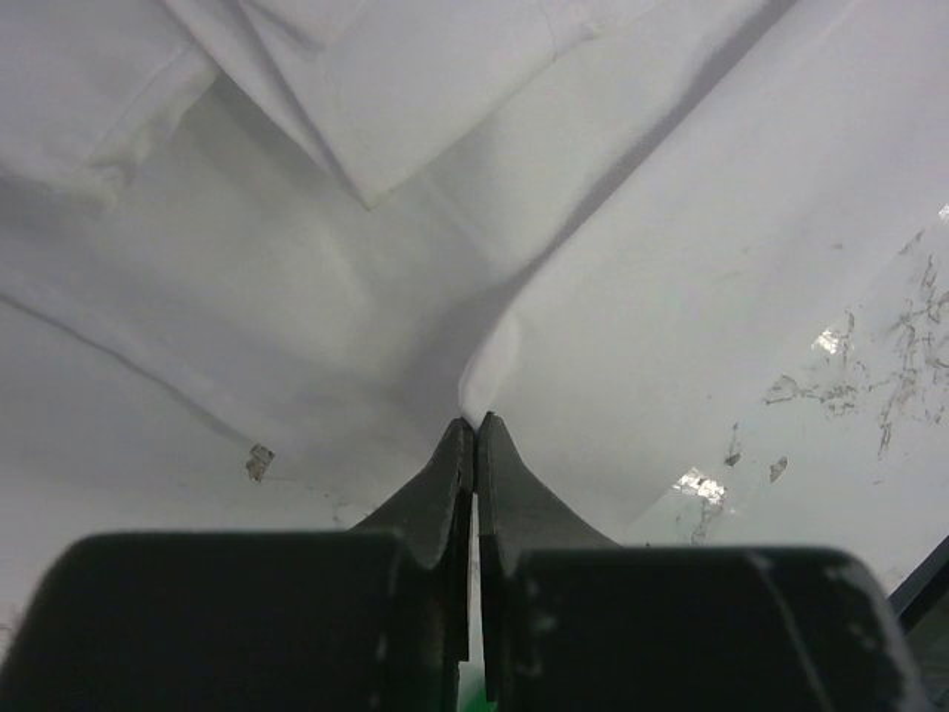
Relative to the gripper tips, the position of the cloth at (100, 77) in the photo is higher.
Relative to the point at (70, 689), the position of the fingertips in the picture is higher.
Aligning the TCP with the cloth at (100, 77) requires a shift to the left.
